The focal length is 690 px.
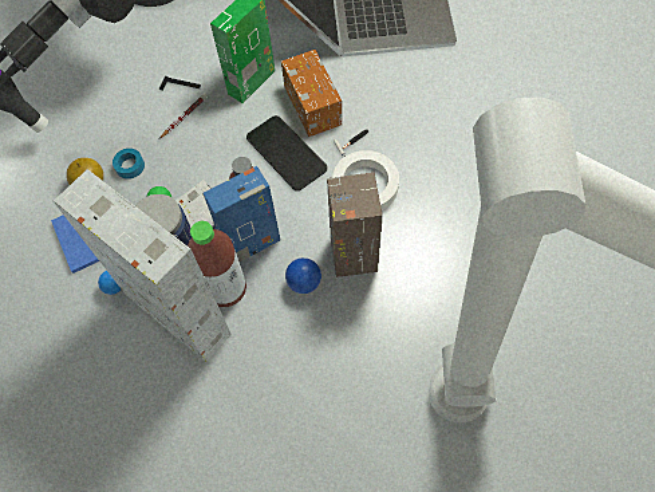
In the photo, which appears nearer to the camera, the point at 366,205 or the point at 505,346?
the point at 366,205

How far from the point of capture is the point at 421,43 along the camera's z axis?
130.7cm

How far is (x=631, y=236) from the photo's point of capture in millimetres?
479

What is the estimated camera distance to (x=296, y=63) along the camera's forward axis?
4.002ft

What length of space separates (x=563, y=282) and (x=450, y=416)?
0.293 meters

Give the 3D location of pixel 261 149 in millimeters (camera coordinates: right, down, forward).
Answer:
(-116, -170, 1219)

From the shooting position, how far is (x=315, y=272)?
3.504 ft

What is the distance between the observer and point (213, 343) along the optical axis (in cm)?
103.8

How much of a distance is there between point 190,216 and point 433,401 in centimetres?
48.5

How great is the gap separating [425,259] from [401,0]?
549 mm

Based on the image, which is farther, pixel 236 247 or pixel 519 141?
pixel 236 247

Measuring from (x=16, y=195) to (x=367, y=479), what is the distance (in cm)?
76.7

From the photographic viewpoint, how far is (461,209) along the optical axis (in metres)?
1.163

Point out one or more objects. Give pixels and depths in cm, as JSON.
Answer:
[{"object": "box", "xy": [244, 44], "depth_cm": 117.0}, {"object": "bottle", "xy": [217, 263], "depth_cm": 96.9}]

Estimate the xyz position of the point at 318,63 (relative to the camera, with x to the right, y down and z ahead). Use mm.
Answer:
(-17, -320, 1218)

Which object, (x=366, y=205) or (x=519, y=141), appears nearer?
(x=519, y=141)

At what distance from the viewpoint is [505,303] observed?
0.633m

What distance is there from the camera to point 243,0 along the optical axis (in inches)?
44.81
